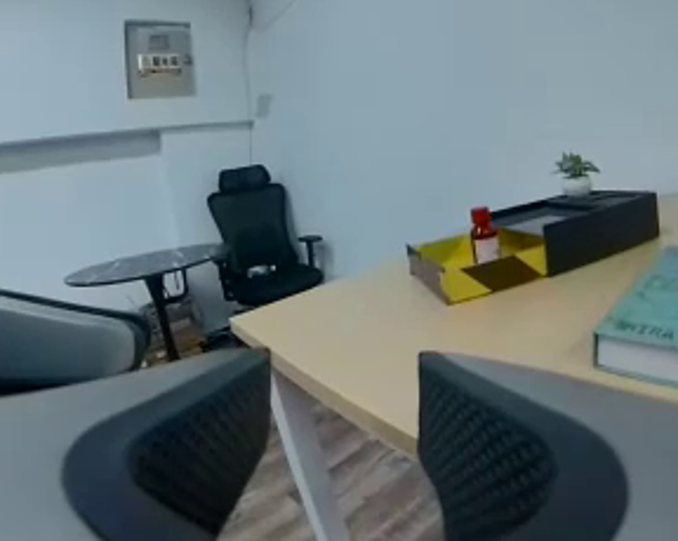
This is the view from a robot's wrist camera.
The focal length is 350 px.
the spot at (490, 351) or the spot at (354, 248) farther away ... The spot at (354, 248).
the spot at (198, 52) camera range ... 2.09 meters.
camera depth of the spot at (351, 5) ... 1.44 meters.
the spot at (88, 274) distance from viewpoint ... 1.49 meters.
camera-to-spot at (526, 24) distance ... 0.90 meters.
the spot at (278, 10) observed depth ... 1.91 meters.
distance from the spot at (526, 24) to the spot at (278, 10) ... 1.72 meters.
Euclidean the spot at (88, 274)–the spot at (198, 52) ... 1.68 meters.
